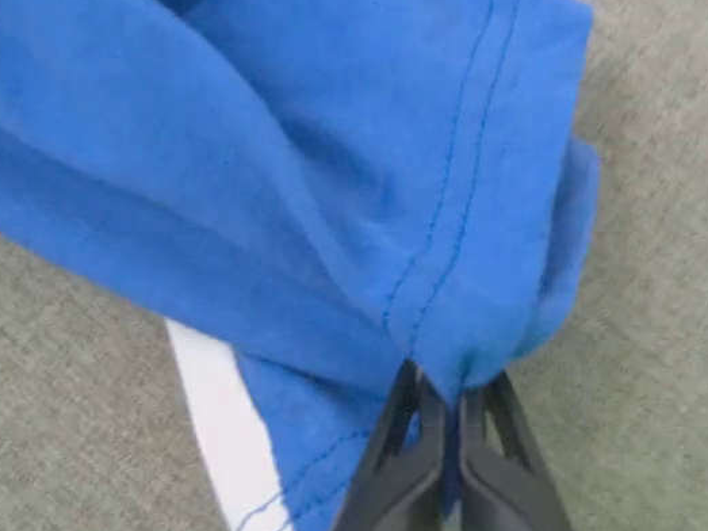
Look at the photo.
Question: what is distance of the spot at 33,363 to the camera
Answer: 15.0 cm

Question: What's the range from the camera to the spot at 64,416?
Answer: 14.6 cm

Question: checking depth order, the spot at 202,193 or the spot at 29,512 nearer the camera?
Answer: The spot at 202,193

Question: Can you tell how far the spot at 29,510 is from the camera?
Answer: 14.3 cm

